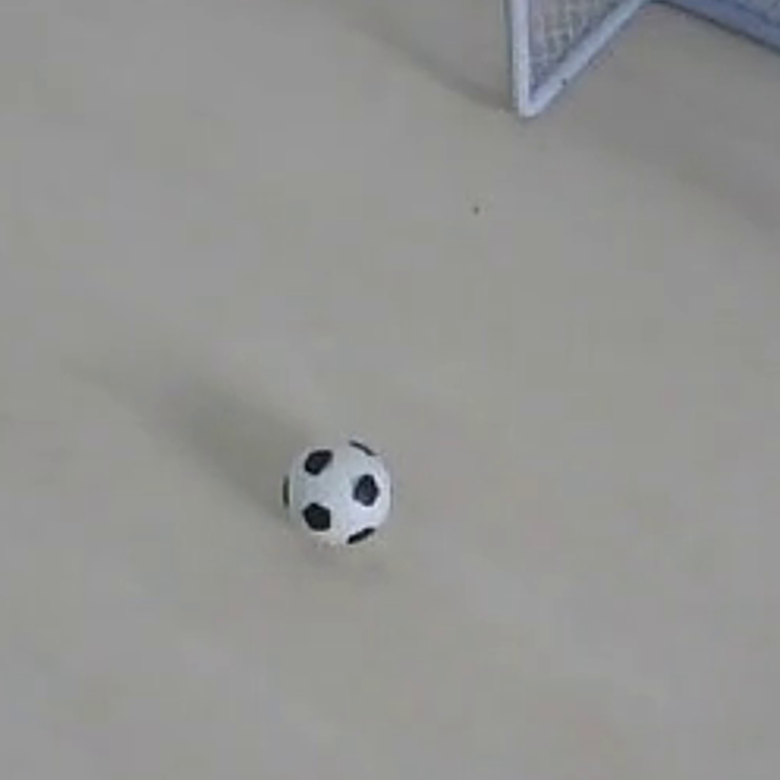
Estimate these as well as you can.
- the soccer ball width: 1.3 inches
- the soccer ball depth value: 19.7 inches
